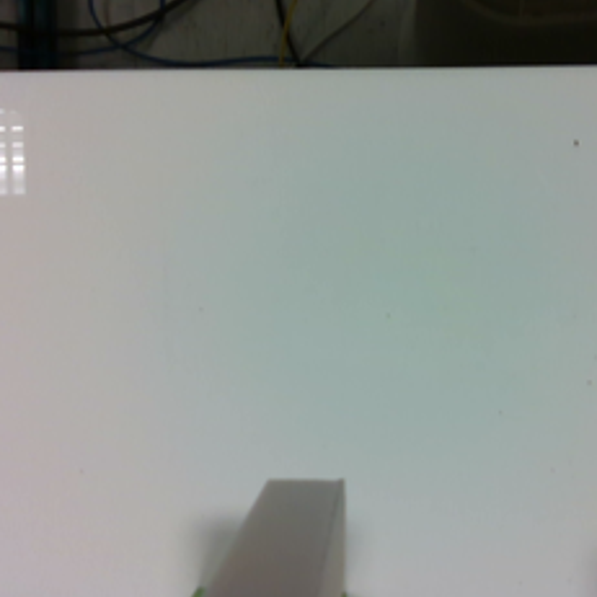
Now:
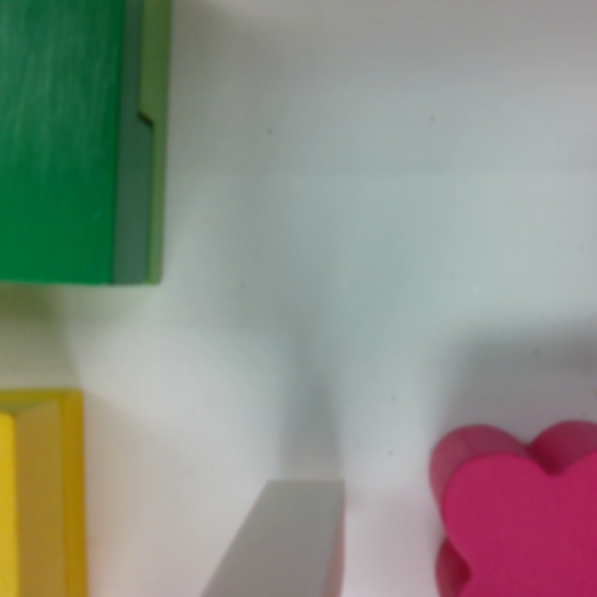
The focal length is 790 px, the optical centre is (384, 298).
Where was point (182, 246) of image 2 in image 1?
out of view
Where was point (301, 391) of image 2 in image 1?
out of view
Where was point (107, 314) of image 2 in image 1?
out of view
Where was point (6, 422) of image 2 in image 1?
out of view
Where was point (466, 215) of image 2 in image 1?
out of view
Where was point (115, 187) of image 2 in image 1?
out of view
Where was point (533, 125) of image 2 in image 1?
out of view
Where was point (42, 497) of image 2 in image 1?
out of view
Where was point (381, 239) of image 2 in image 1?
out of view
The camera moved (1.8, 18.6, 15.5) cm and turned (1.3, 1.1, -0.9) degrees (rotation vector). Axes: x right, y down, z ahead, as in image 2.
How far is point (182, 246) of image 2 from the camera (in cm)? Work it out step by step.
In image 1: out of view, so can't triangulate
Estimated depth ≈ 15.9 cm
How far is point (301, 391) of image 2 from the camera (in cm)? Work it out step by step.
In image 1: out of view, so can't triangulate
Estimated depth ≈ 16.0 cm
